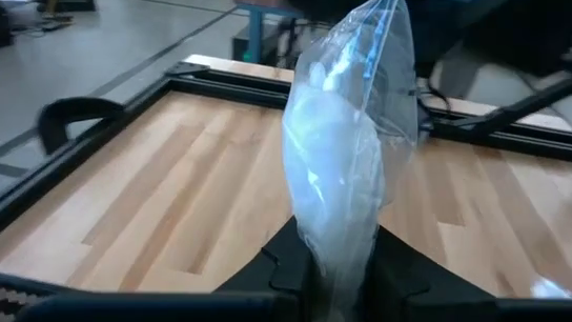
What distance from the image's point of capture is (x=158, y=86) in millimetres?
554

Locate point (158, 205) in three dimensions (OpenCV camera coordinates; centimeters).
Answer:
(-13.3, 4.7, 35.7)

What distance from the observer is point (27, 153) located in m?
1.727

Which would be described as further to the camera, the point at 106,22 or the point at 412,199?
the point at 106,22

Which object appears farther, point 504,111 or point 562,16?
point 504,111

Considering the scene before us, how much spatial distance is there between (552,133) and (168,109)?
2.039 ft

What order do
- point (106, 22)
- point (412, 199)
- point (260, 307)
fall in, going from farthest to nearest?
point (106, 22) → point (412, 199) → point (260, 307)

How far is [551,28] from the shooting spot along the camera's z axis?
142mm

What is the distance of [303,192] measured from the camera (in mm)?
81

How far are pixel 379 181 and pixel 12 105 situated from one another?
2.648 metres

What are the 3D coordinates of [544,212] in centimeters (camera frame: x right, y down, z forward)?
(31.8, 6.3, 40.5)

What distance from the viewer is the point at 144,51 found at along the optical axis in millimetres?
3067

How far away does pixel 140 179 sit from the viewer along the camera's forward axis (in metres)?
0.388

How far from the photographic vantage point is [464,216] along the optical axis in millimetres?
386

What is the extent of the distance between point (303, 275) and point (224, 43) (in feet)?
11.649

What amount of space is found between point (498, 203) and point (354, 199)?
1.377 ft

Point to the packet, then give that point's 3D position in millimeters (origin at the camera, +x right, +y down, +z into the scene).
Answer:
(346, 178), at (14, 4, 76)

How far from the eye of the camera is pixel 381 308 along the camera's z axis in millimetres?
69
